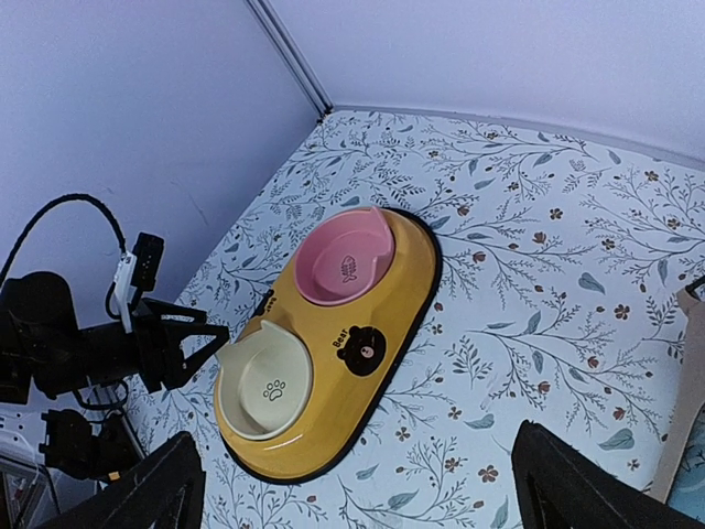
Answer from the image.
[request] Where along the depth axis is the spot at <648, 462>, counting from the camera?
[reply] About 220 mm.
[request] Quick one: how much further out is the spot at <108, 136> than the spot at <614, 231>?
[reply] Looks like 162 mm.
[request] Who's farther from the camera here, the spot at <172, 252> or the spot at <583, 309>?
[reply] The spot at <172, 252>, I'd say.
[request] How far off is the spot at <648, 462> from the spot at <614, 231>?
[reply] Around 243 mm, point to point.
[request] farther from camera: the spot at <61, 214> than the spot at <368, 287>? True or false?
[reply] true
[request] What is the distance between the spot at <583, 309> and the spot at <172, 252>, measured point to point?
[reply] Straight line: 674 mm.
